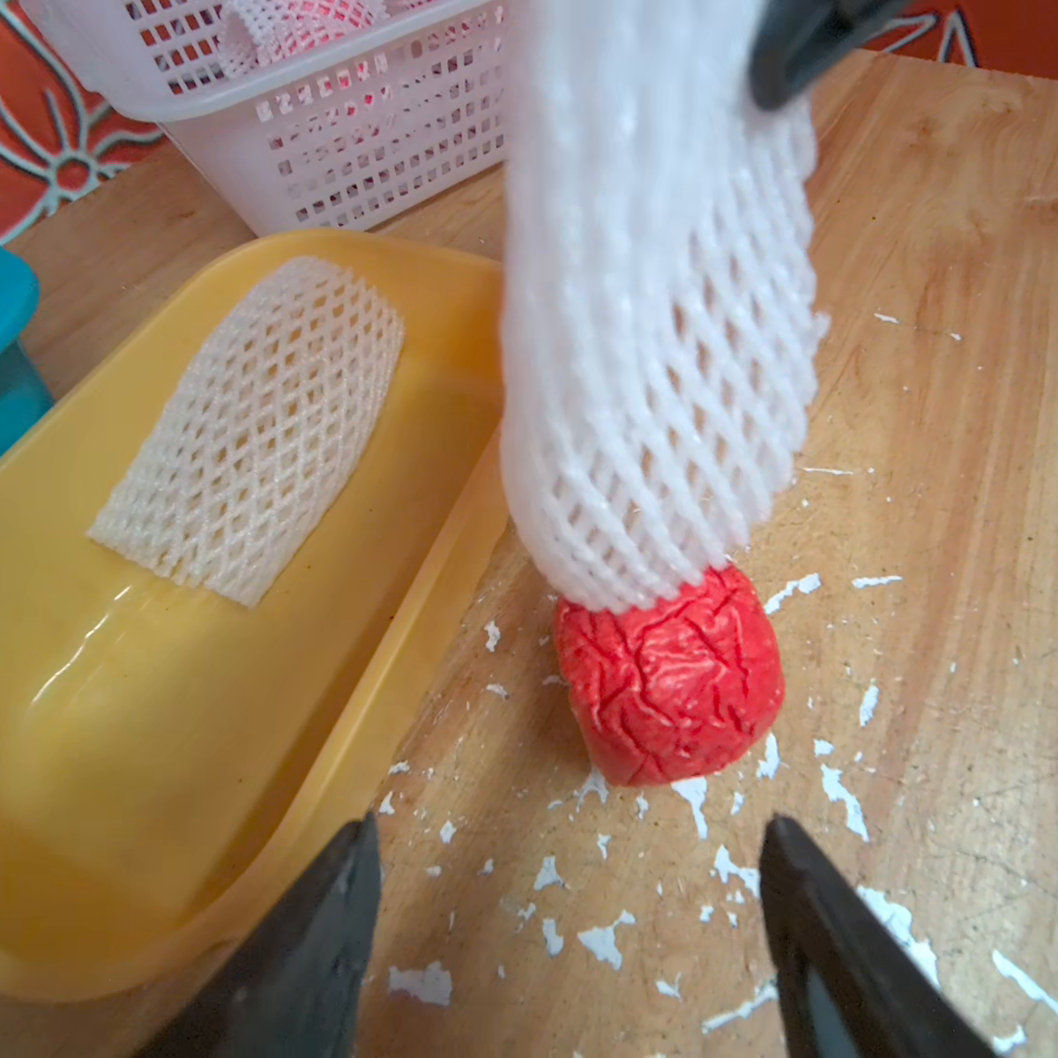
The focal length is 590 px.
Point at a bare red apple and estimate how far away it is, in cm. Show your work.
Location: (669, 677)
Endpoints: (571, 700), (780, 658)
Span in the image = sqrt((780 - 571)^2 + (700 - 658)^2) = 213 px
Real span ≈ 5.6 cm
Depth = focal length * real span / span in the image = 590 * 5.6 / 213 = 15.5 cm
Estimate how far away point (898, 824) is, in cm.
18.7
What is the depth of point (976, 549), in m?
0.23
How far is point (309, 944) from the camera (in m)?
0.07
